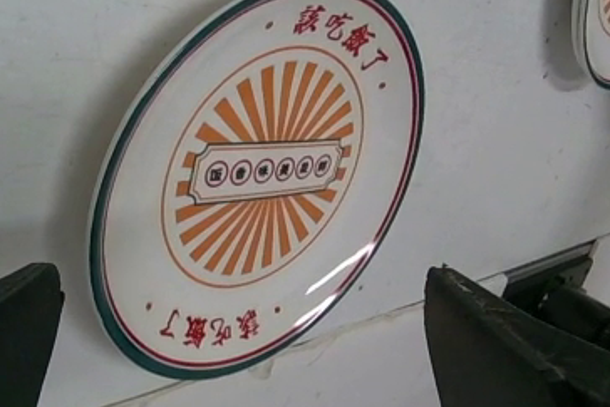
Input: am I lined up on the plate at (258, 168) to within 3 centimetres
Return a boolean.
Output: False
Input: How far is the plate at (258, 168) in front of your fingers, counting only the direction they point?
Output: Only counting the approach direction, the plate at (258, 168) is forward of the fingertip plane by 4.2 inches.
